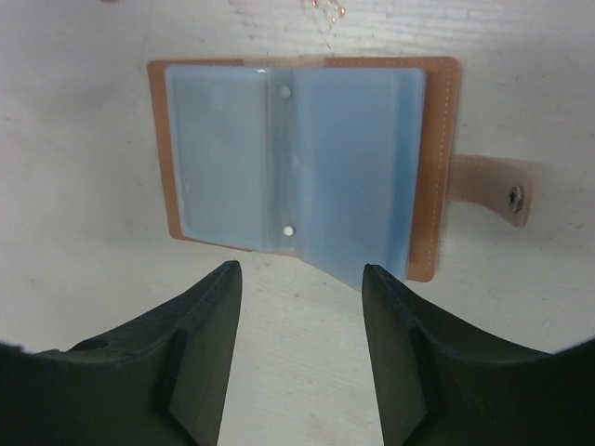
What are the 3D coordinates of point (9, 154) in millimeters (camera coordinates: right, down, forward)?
(-202, -48, 286)

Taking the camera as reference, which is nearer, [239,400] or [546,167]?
[546,167]

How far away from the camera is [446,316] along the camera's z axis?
0.091 meters

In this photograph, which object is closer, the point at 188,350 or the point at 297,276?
the point at 188,350

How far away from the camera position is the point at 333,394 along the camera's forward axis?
9.90 inches

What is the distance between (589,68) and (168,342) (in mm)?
175

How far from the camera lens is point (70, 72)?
24.2cm

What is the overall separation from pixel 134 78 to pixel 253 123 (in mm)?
77

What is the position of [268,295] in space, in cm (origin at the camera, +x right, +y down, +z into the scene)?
(-1.8, 4.3, 24.4)

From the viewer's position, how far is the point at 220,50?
0.203m

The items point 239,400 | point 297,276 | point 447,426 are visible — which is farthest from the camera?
point 239,400

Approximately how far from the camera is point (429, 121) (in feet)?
0.578

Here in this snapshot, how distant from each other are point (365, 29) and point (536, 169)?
0.095 metres

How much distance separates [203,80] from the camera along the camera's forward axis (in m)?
0.211

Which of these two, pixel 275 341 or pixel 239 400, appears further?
pixel 239 400

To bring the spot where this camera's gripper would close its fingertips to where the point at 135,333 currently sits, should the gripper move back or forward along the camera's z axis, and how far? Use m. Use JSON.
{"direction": "back", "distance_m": 0.067}

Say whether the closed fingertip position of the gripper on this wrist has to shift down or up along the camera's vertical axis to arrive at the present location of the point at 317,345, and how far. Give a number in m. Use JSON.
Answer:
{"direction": "down", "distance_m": 0.056}

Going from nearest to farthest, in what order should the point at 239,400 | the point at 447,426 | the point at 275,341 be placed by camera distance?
1. the point at 447,426
2. the point at 275,341
3. the point at 239,400

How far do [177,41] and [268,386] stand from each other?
21.7 cm

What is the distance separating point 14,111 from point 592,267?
0.346 metres

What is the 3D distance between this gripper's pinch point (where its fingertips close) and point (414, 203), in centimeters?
7.1

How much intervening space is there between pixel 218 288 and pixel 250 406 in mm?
204

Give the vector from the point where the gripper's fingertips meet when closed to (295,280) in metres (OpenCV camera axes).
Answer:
(-0.002, 0.015, 0.084)

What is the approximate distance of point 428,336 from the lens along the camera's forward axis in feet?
0.255

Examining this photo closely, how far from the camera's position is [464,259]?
0.632 feet

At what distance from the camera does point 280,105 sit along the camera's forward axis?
0.656 feet

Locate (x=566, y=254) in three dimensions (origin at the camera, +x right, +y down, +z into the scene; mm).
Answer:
(120, 14, 175)
